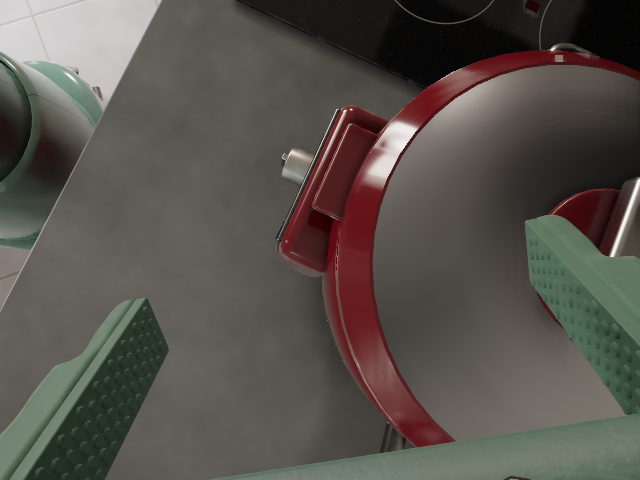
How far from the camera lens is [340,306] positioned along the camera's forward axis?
12.30 inches

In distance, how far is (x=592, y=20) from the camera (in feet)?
1.990

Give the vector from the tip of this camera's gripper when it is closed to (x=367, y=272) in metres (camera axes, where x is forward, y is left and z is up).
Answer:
(0.144, -0.023, -0.004)

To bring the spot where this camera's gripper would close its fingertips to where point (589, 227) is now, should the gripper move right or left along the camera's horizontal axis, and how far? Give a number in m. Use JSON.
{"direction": "right", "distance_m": 0.143}

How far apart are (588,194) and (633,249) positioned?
0.038m

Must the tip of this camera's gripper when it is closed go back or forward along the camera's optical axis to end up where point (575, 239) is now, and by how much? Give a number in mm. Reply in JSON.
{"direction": "back", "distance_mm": 28}

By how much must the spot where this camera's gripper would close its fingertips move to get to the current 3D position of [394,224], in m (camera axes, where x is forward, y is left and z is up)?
(0.142, -0.038, 0.023)

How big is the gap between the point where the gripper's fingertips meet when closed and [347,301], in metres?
0.155

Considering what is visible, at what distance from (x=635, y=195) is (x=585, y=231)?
0.030m

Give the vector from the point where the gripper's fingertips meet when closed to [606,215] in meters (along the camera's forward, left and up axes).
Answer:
(0.129, -0.153, 0.028)

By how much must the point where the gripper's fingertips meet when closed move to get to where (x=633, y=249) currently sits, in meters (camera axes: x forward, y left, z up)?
(0.110, -0.156, 0.010)

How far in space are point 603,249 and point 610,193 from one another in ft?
0.113

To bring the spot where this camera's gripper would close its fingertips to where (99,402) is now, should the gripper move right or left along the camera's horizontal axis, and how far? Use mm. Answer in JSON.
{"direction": "left", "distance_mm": 56}

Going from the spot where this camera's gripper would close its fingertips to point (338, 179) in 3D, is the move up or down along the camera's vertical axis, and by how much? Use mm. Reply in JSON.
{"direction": "up", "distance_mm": 52}

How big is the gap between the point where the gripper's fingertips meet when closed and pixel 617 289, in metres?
0.074

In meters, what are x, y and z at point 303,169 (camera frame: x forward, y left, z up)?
(0.424, 0.014, 0.058)

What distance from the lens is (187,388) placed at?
530mm

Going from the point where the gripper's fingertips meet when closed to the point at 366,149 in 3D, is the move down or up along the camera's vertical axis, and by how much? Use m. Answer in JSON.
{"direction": "up", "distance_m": 0.071}

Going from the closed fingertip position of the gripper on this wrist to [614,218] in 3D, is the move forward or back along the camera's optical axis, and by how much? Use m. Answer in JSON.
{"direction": "forward", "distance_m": 0.121}

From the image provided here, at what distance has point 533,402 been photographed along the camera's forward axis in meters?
0.278
